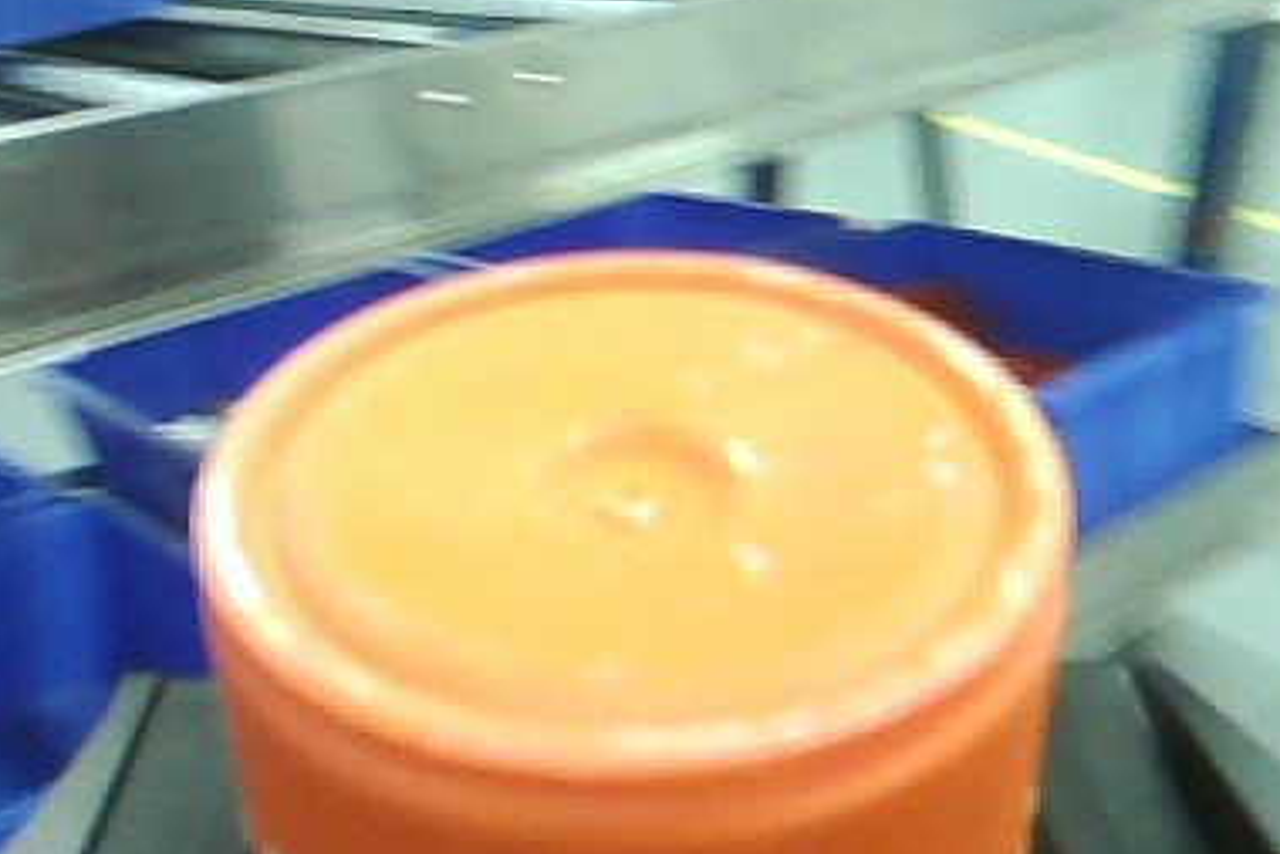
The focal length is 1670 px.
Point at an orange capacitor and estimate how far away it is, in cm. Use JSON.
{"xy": [640, 724], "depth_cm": 7.5}
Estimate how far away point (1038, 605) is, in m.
0.082
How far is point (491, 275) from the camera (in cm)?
10.9
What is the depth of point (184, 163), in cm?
79.6
